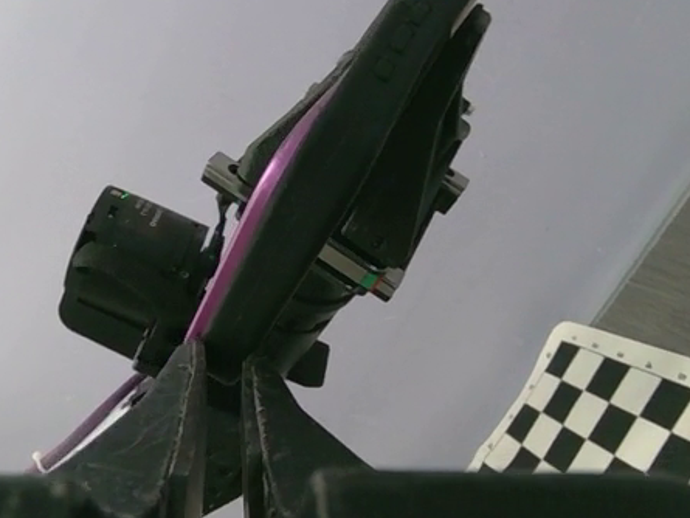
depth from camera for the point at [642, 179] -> 76.5 centimetres
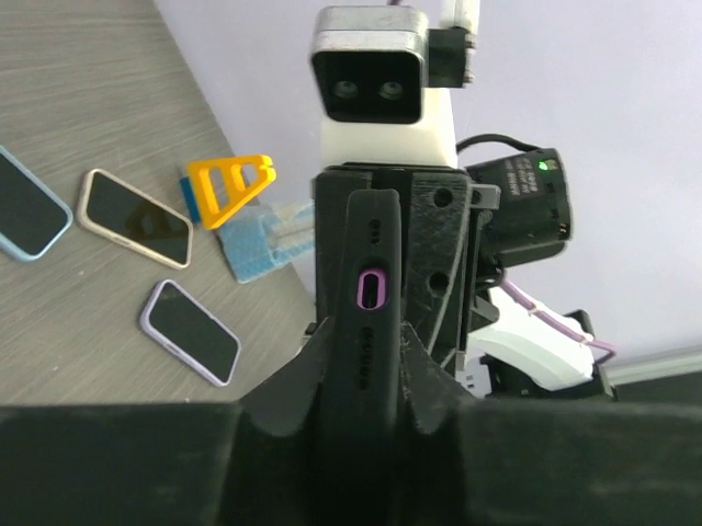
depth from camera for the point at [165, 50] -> 73.8 centimetres
